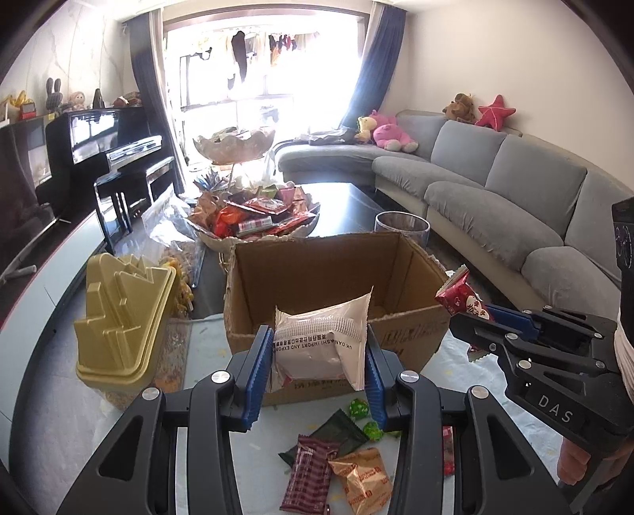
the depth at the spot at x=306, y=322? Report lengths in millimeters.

120

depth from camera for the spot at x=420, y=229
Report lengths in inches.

16.0

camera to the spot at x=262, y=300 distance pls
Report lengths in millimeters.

345

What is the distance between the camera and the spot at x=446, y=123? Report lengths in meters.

1.607

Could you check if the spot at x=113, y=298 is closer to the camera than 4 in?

No

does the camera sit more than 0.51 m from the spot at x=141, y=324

No

